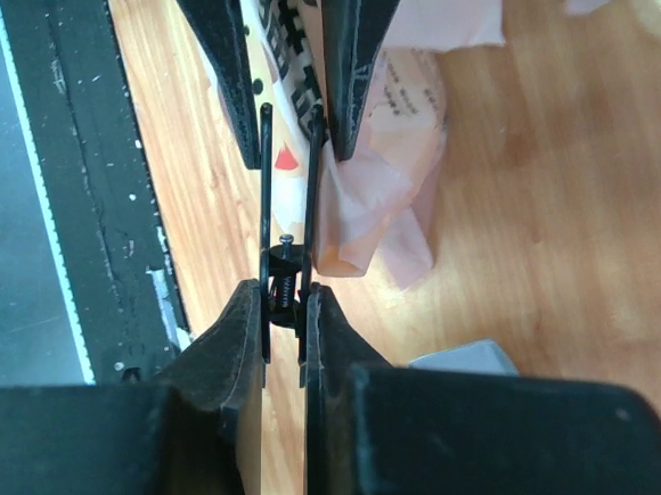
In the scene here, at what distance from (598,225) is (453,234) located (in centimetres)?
7.7

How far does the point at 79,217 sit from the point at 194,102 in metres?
0.153

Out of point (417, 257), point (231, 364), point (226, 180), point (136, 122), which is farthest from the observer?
point (136, 122)

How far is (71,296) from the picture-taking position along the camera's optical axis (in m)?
0.428

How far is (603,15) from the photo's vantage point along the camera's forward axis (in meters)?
0.270

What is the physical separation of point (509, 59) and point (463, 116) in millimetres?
39

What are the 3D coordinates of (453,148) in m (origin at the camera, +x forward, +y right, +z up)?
(0.304, 0.073, 0.060)

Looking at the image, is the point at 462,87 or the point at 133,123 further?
the point at 133,123

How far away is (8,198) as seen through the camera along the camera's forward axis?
1.449ft

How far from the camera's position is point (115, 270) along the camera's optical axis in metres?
0.406

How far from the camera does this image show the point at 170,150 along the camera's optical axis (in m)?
0.376

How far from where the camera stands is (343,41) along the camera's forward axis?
11.8 cm

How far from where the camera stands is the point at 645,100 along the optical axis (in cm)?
26.9

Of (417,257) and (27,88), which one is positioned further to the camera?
(27,88)

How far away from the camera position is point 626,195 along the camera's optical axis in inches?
10.90

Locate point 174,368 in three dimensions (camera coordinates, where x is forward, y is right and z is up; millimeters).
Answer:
(84, -27, -21)

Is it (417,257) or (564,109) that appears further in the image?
(417,257)

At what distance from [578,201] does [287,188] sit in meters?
0.203

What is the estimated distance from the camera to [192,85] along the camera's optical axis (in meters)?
0.362

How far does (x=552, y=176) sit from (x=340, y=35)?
20.9 cm

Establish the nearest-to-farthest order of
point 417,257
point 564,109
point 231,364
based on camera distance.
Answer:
point 231,364, point 564,109, point 417,257

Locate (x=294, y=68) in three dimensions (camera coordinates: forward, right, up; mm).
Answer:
(137, -10, 51)

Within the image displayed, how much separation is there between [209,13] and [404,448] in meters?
0.104
